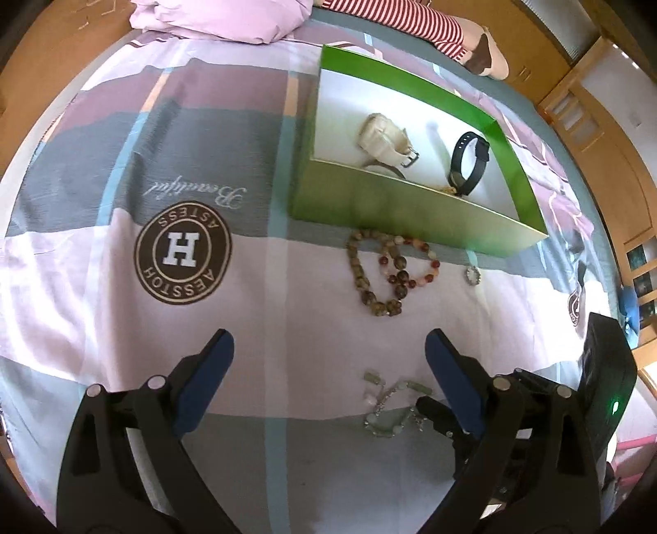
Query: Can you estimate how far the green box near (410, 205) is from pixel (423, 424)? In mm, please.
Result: distance from pixel (423, 424) to the green box near (410, 205) is roughly 178 millimetres
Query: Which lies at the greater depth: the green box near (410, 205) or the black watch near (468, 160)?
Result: Checking the green box near (410, 205) against the black watch near (468, 160), the farther from the camera turns out to be the black watch.
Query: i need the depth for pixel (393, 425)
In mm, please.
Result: The camera is separated from pixel (393, 425) by 161 millimetres.
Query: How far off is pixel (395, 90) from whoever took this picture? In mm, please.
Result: From where the picture was taken, pixel (395, 90) is about 263 millimetres away.
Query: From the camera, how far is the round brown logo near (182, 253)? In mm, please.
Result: Along the camera's viewing axis, the round brown logo near (182, 253) is 164 millimetres out.
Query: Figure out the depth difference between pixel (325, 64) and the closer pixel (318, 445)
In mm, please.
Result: Taking pixel (318, 445) as the reference, pixel (325, 64) is farther away by 90 millimetres.
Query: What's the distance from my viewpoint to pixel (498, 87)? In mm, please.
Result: The photo places pixel (498, 87) at a depth of 712 millimetres.
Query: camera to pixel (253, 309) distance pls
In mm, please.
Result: From the viewpoint of this photo, pixel (253, 309) is 166 millimetres away.
